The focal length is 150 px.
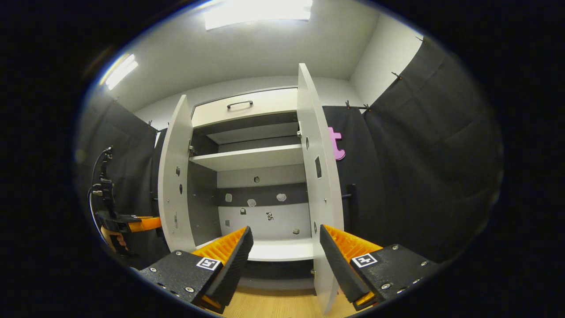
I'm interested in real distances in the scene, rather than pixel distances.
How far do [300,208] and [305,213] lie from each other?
4.2 centimetres

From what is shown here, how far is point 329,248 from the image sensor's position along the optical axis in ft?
0.328

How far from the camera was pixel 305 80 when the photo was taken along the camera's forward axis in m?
0.272

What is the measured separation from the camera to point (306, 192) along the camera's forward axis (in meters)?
0.759

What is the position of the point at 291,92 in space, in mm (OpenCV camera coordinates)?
(27, -294, 468)

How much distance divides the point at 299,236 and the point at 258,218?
0.841ft

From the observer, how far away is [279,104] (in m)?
0.450

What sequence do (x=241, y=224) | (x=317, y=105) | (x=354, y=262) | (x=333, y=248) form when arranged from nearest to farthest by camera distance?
(x=354, y=262) < (x=333, y=248) < (x=317, y=105) < (x=241, y=224)

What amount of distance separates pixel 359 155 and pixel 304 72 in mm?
1003

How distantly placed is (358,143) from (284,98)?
92.9 centimetres

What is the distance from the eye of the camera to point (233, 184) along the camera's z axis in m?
0.787

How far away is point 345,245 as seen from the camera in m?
0.093

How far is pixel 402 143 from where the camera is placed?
784mm

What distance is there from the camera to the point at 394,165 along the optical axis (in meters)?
0.853

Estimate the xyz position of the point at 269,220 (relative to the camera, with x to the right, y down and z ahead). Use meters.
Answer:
(-0.078, 0.363, 0.729)

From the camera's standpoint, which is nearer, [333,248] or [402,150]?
[333,248]

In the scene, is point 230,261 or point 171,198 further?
point 171,198

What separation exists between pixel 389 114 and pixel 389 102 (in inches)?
5.23

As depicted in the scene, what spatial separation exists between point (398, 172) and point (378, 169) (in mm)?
218

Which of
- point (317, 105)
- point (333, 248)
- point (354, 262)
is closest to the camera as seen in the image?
point (354, 262)

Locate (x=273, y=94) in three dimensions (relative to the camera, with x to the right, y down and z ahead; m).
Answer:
(-0.038, -0.280, 0.457)

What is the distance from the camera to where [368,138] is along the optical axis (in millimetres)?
1123

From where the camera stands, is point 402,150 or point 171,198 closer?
point 171,198
